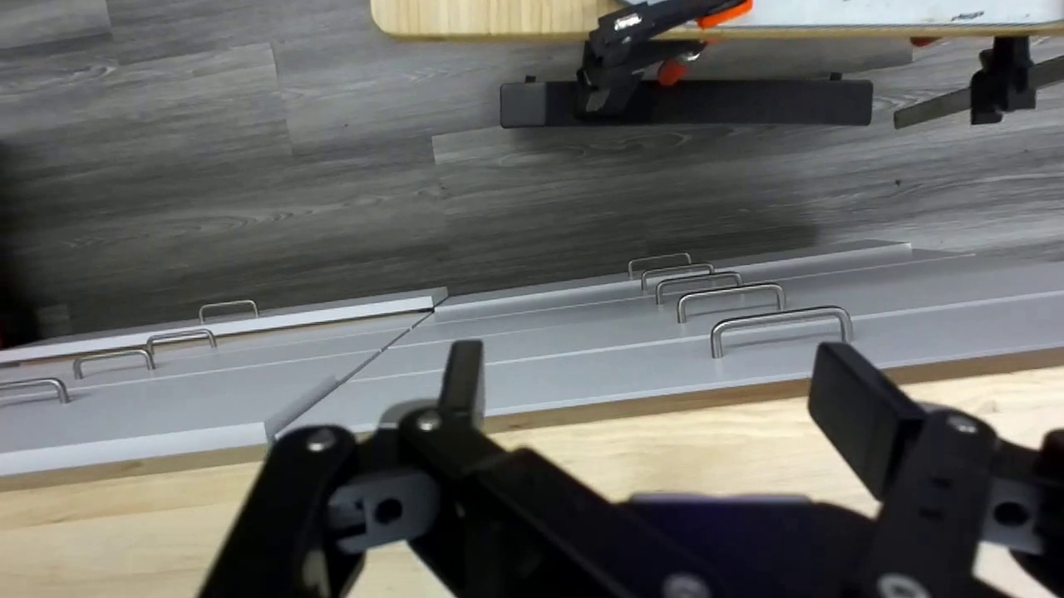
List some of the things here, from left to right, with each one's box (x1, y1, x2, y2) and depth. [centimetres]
gray drawer cabinet: [0, 287, 446, 363]; 103.8 cm
gray drawer cabinet: [0, 352, 375, 474]; 49.8 cm
gray drawer cabinet: [0, 314, 426, 389]; 83.6 cm
gray drawer cabinet: [288, 291, 1064, 431]; 45.5 cm
gray drawer cabinet: [362, 257, 1064, 377]; 66.9 cm
gray drawer cabinet: [399, 252, 990, 345]; 85.4 cm
gray drawer cabinet: [426, 241, 958, 323]; 97.0 cm
black metal bar: [500, 81, 873, 128]; 111.9 cm
orange clamp: [658, 59, 688, 86]; 55.9 cm
black metal bar: [894, 56, 1064, 129]; 53.8 cm

